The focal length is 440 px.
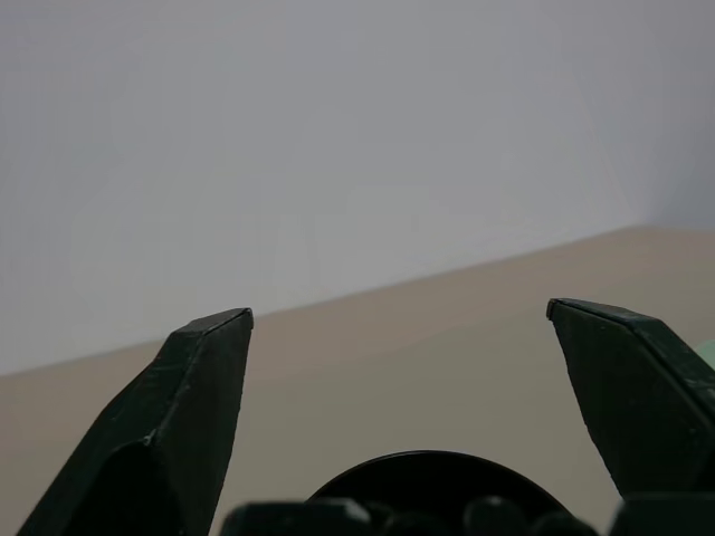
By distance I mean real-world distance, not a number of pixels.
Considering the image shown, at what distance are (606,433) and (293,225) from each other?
1.763ft

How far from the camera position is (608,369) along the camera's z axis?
8.1 centimetres

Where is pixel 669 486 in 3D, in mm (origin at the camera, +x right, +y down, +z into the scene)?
(47, 32, 65)

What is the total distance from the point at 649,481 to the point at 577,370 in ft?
0.089

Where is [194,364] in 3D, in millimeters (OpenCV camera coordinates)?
(-25, 15, 70)

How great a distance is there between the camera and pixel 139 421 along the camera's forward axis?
0.060m

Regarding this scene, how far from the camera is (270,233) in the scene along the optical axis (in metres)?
0.588

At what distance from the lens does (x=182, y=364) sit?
0.069 m

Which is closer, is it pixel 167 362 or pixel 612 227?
pixel 167 362

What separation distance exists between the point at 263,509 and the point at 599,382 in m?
0.067

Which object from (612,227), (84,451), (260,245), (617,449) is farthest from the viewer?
(612,227)

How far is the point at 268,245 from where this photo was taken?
1.937ft

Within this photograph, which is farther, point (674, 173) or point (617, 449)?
point (674, 173)

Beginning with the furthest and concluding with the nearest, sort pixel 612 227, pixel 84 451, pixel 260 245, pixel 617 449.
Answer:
pixel 612 227, pixel 260 245, pixel 617 449, pixel 84 451

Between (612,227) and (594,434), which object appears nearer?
(594,434)

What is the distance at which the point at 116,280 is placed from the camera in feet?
1.766

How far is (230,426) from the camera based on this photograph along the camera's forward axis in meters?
0.086

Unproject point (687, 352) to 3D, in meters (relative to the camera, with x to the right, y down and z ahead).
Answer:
(0.052, 0.012, 0.068)

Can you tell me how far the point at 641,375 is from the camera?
7.1 centimetres

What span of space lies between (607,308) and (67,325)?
0.600 metres

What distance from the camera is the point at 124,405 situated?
0.063 meters

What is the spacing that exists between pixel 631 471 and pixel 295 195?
54.6 cm
